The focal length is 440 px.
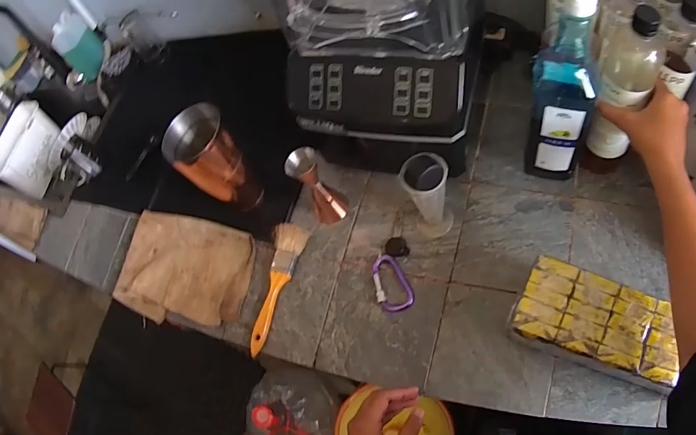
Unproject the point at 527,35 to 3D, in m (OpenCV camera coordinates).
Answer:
(0.295, -0.313, 0.651)

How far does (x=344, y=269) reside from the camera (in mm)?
595

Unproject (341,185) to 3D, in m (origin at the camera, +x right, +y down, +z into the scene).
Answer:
(-0.010, -0.048, 0.653)

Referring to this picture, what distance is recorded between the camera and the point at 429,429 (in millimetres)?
942

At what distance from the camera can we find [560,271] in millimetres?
440

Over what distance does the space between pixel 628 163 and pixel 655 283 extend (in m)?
0.186

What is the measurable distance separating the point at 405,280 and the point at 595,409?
295 millimetres

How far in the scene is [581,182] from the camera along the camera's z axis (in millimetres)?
548

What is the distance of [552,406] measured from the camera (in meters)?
0.443

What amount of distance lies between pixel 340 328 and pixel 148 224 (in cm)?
39.6

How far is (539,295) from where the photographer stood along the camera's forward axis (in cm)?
43.7

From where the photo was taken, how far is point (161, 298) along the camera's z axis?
65.0cm

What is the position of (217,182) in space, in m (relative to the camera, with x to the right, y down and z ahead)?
(-0.185, -0.049, 0.596)

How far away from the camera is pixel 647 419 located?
1.309 feet

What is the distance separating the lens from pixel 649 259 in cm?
47.6

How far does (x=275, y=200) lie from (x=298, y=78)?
0.611 meters
